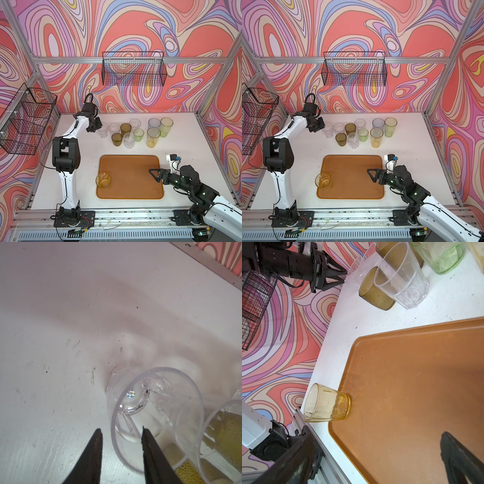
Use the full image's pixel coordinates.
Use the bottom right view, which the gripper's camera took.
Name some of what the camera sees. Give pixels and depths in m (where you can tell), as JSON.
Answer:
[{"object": "orange-brown tray", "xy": [440, 378], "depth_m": 0.194}, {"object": "amber glass", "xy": [326, 403]}]

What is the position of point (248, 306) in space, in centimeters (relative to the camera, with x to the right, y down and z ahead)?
(-45.9, -21.5, 59.3)

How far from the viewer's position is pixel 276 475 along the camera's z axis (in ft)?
0.216

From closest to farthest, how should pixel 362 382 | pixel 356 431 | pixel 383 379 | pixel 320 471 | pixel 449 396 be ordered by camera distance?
pixel 449 396 < pixel 383 379 < pixel 356 431 < pixel 362 382 < pixel 320 471

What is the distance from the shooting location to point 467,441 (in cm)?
14.8

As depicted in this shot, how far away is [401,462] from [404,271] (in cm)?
29.1

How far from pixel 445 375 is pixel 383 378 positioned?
0.415ft

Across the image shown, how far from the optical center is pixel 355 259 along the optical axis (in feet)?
2.264

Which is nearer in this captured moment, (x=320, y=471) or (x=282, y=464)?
(x=282, y=464)

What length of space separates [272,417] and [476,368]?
0.810m

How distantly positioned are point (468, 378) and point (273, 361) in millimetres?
760

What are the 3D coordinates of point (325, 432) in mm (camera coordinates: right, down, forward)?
(-109, 197, 421)

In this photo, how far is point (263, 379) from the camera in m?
0.662

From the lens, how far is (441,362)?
0.655 feet

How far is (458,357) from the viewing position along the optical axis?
18.2 cm

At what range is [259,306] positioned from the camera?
608 mm

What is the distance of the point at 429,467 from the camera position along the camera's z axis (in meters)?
0.171

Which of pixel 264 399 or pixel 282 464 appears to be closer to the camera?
pixel 282 464
